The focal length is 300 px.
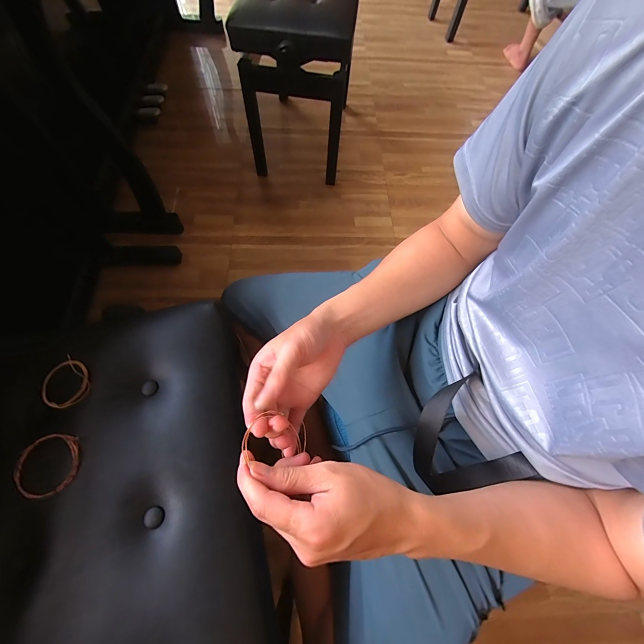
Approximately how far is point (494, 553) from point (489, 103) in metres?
2.34

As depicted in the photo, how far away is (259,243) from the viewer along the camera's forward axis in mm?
1159

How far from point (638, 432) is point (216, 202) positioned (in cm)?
134.4

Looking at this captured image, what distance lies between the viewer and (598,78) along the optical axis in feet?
0.59

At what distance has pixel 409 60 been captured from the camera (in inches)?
78.31

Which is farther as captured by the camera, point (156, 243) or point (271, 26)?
point (156, 243)

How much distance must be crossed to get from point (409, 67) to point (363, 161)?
43.23 inches

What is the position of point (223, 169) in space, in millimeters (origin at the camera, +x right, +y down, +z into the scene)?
(-441, -683, 1343)

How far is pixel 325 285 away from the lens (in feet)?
1.73

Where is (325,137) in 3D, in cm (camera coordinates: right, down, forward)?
(1.6, -91.0, 147.9)

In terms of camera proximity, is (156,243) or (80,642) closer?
(80,642)

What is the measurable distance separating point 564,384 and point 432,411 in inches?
4.53

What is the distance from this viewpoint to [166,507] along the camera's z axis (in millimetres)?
336

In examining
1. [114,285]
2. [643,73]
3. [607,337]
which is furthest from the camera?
[114,285]

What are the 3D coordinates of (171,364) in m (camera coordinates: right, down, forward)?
(-0.203, 0.057, 0.405)

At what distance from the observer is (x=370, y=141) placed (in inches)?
58.58

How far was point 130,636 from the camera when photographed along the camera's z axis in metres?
0.29

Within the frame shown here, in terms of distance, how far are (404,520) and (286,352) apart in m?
0.16

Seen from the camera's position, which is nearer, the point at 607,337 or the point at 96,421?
the point at 607,337

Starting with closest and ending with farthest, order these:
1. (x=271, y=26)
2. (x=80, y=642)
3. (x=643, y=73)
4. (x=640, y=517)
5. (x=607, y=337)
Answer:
1. (x=643, y=73)
2. (x=607, y=337)
3. (x=640, y=517)
4. (x=80, y=642)
5. (x=271, y=26)

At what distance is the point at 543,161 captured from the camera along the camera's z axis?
0.23 metres

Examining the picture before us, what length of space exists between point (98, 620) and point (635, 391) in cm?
50.0

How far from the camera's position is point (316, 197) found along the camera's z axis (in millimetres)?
1286
